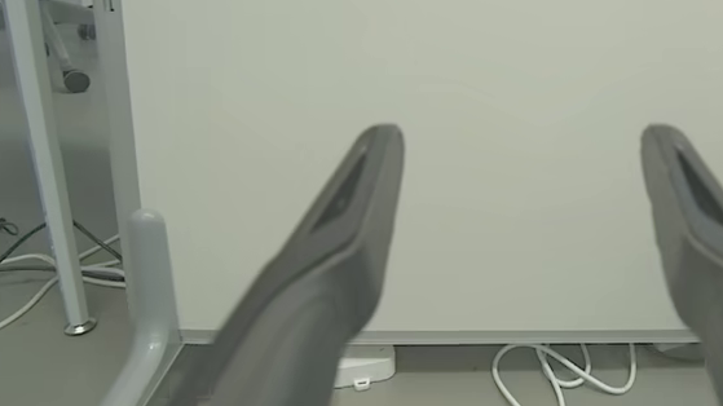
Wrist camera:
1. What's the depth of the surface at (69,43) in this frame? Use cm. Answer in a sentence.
The distance between the lens and the surface at (69,43) is 247.4 centimetres.
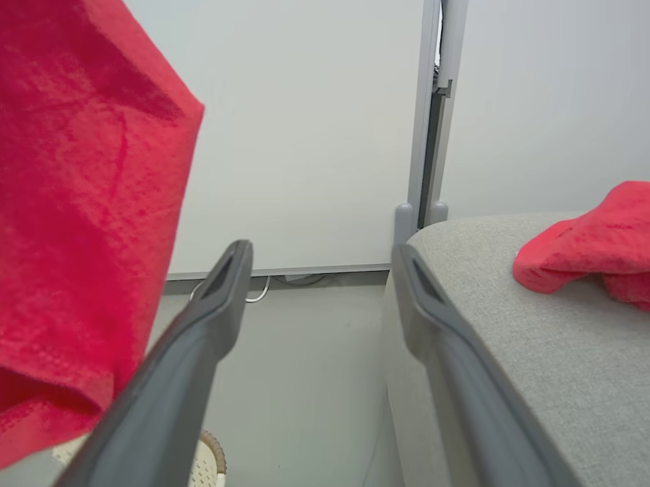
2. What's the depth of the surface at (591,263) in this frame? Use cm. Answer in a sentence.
The distance between the lens and the surface at (591,263) is 26.9 centimetres.
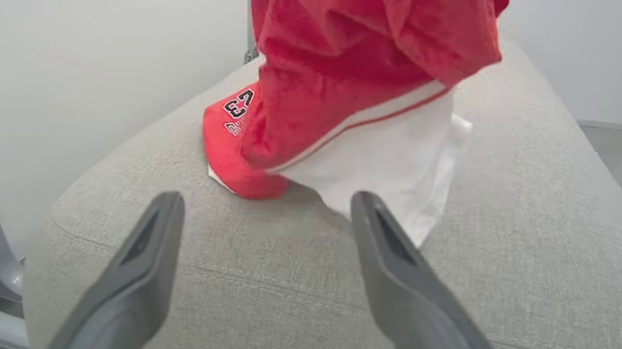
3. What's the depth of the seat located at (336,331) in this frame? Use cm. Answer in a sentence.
The distance between the lens and the seat located at (336,331) is 29.4 centimetres.
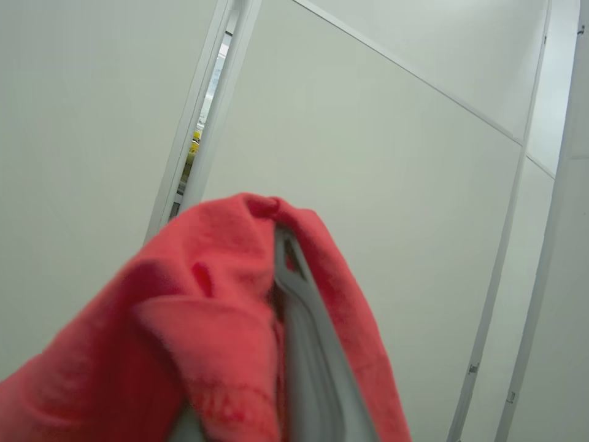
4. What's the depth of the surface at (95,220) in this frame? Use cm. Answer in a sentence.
The distance between the lens and the surface at (95,220) is 48.5 centimetres.
